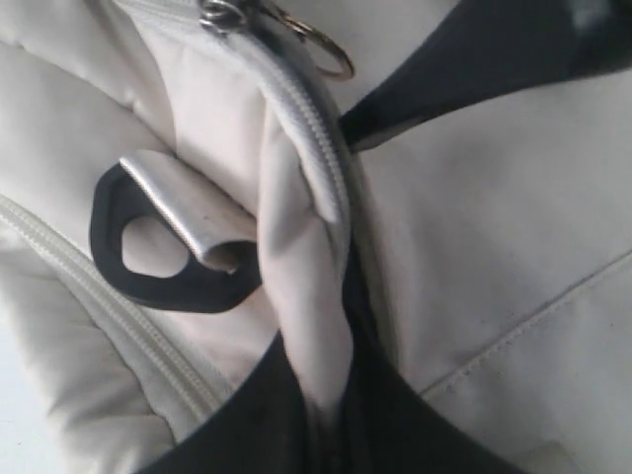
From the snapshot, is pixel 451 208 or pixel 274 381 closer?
pixel 274 381

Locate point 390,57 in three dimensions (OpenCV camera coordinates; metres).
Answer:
(0.032, -0.066, 0.204)

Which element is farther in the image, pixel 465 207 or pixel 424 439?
pixel 465 207

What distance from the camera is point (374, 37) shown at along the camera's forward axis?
206 mm

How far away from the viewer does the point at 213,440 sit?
0.066m

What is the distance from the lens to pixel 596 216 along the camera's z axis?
19.6 cm

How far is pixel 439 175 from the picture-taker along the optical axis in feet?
0.636

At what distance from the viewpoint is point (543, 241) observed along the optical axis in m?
0.195

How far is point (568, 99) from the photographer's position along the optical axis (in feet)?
0.644

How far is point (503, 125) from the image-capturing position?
19.5 centimetres

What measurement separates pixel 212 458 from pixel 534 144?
0.582 ft

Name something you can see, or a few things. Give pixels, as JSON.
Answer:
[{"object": "zipper", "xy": [306, 128]}]

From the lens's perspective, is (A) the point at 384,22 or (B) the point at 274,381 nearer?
(B) the point at 274,381

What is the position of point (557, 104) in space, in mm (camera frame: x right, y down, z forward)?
(97, -44, 196)

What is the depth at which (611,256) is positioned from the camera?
0.197 metres

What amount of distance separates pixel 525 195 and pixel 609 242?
0.039 meters

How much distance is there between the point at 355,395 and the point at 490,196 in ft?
0.448

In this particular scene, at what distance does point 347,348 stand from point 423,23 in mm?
161
